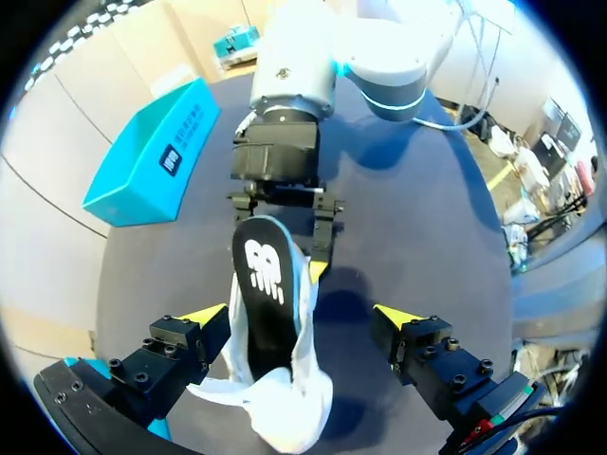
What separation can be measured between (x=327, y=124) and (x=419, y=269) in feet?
1.094

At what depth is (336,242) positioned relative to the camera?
28.4 cm

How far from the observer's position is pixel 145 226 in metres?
0.367

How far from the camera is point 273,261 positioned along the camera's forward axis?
16.4 centimetres

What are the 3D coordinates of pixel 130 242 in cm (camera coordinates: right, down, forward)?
(-42.3, 2.4, 36.1)

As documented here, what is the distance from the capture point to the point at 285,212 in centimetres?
31.5

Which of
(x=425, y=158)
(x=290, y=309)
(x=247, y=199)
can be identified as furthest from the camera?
(x=425, y=158)

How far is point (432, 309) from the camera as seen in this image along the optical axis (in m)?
0.222

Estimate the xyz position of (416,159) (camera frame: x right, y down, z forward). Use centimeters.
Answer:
(21.7, -13.7, 31.6)

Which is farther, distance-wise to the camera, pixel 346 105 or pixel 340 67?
pixel 346 105

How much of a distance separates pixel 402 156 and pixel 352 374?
1.209 feet

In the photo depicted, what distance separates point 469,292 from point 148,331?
0.567 meters

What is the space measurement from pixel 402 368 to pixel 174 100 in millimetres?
712

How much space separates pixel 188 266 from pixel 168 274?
5.4 cm

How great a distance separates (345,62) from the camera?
0.553ft

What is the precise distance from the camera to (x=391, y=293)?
0.243 m

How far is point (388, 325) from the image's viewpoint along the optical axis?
0.277 feet

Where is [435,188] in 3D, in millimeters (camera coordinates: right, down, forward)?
(235, -77, 289)

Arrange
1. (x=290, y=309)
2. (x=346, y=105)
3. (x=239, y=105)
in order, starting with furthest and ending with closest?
(x=239, y=105)
(x=346, y=105)
(x=290, y=309)

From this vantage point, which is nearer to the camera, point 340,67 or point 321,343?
point 340,67

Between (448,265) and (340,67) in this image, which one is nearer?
(340,67)

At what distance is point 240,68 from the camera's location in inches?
45.68

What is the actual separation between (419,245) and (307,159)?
0.703 ft
